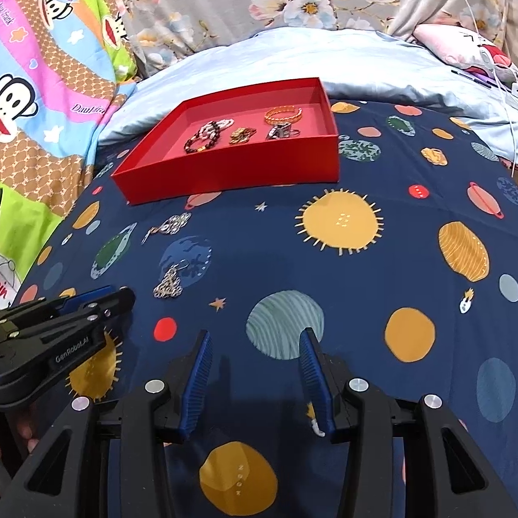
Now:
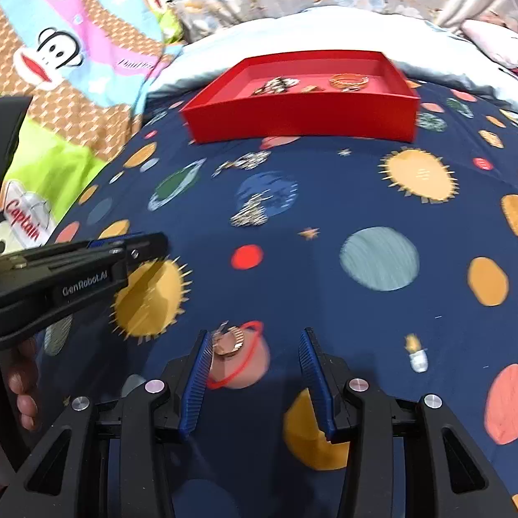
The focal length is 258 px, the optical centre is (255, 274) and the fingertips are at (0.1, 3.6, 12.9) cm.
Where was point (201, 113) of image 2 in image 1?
[130, 177]
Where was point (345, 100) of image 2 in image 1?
[265, 150]
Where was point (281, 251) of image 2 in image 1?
[193, 323]
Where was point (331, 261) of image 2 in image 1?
[237, 331]
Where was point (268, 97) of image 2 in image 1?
[190, 156]
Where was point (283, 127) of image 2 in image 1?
[206, 184]
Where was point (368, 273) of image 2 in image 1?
[269, 342]
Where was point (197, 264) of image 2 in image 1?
[126, 336]
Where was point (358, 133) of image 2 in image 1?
[280, 180]
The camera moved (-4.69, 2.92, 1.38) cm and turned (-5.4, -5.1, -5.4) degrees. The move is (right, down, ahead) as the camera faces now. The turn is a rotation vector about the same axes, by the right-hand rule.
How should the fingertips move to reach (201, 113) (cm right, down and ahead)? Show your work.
Same point in image 1: (130, 177)
Lens distortion: too large to triangulate
Depth: about 22.7 cm
Right of the camera: about -5.7 cm
Down from the camera: about -16.8 cm
Offset = (right, down, depth) - fingertips = (-5.7, -16.8, 22.7) - (0.1, 3.6, 12.9) = (-5.8, -20.4, 9.8) cm
If I closed now, would that point be between the fingertips? no
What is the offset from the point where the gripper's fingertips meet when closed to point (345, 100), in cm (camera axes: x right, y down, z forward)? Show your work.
Same point in image 1: (265, 150)
Lens distortion: too large to triangulate
Depth: about 17.8 cm
Right of the camera: about 7.9 cm
Down from the camera: about -15.2 cm
Offset = (right, down, depth) - fingertips = (7.9, -15.2, 17.8) - (0.1, 3.6, 12.9) = (7.8, -18.8, 4.9) cm
If I closed now, would that point be between the fingertips? no
